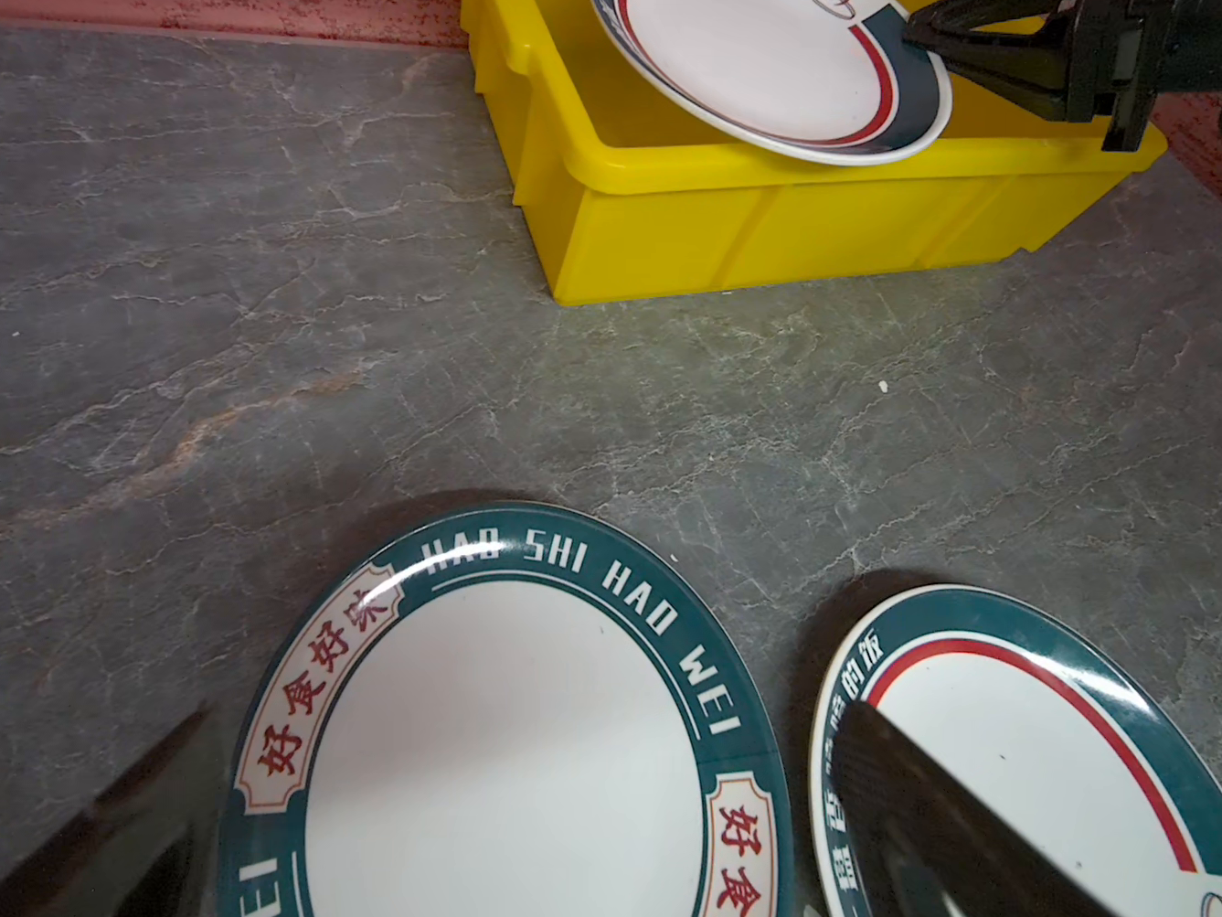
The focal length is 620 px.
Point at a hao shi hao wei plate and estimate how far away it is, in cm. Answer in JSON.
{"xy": [509, 760], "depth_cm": 21.3}
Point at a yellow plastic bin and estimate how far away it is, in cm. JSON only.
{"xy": [661, 207], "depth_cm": 28.0}
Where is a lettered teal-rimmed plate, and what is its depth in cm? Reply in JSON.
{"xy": [990, 683], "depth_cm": 25.8}
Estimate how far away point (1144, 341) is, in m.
0.414
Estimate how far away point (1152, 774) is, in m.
0.248
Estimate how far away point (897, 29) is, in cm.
32.1
